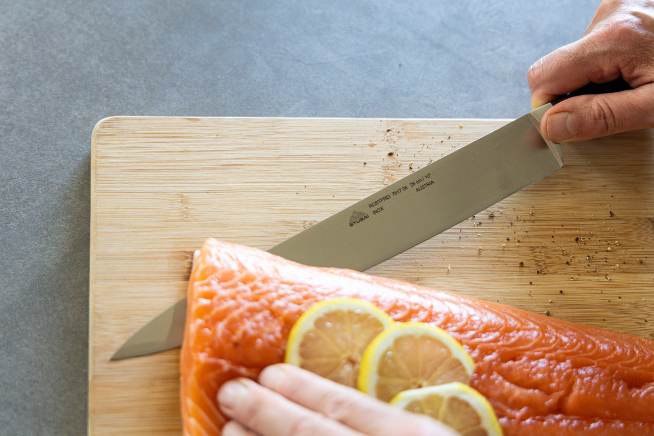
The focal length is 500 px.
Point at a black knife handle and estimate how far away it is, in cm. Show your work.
Position in the image: (596, 89)
Opposite edges: (552, 101), (627, 83)
Span in the image = √((627 − 552)² + (101 − 83)²) = 77 px
Actual span ≈ 4.3 cm
Distance from the camera = focal length × actual span / span in the image = 500 × 4.3 / 77 = 27.9 cm
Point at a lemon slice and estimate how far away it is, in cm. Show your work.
Position in the image: (411, 360)
Opposite edges: (360, 371), (465, 352)
Span in the image = √((465 − 360)² + (371 − 352)²) = 107 px
Actual span ≈ 4.6 cm
Distance from the camera = focal length × actual span / span in the image = 500 × 4.6 / 107 = 21.5 cm
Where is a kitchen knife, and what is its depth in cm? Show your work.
Position in the image: (405, 212)
Opposite edges: (111, 357), (625, 86)
Span in the image = √((625 − 111)² + (357 − 86)²) = 581 px
Actual span ≈ 31.4 cm
Distance from the camera = focal length × actual span / span in the image = 500 × 31.4 / 581 = 27.0 cm
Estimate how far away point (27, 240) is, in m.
0.30
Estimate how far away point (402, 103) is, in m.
0.35
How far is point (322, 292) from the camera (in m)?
0.24
